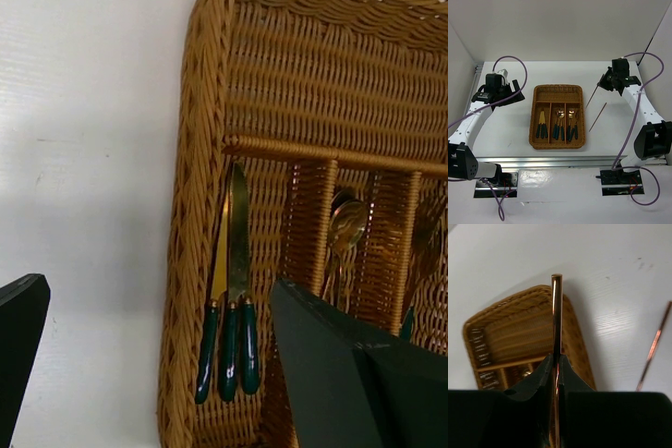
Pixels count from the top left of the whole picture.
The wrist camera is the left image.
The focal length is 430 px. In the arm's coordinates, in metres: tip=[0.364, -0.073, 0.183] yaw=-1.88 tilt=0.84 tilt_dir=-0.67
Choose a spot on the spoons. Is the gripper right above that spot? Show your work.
Spoons: at (346, 230)
Going straight down, the gripper lands at: (79, 236)
Error right in the picture ≈ 0.217 m
Error up in the picture ≈ 0.001 m
Picture right, in the arm's axes = (cos(yaw), sin(yaw)) = (cos(-1.88), sin(-1.88)) = (-0.304, -0.953)
Picture up, in the arm's axes = (-sin(yaw), cos(yaw)) = (0.953, -0.304)
Move = error right · picture right + error up · picture up = 0.217 · (-0.304, -0.953) + 0.001 · (0.953, -0.304) = (-0.065, -0.207) m
New position = tip + move = (0.364, -0.073) + (-0.065, -0.207) = (0.299, -0.280) m
Distance to move = √((-0.065)² + (-0.207)²) = 0.217 m
Lined up (within 0.02 m)? 0.217 ≥ 0.02, so no
